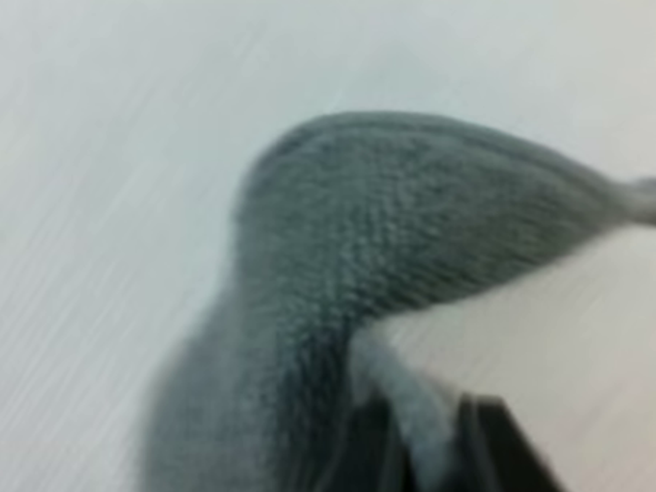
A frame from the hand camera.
Estimate the camera's range to the point at (x=413, y=342). [inches] Format: JSON
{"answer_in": 14.7}
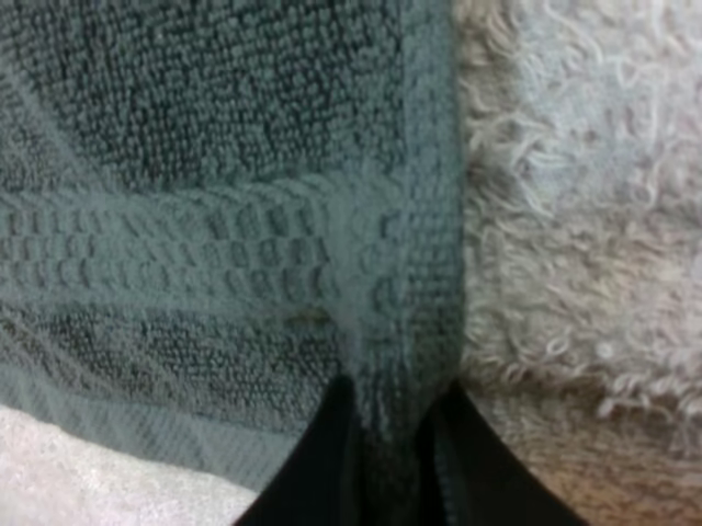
Estimate the camera's range to the point at (x=671, y=228). [inches] Format: JSON
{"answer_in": 3.3}
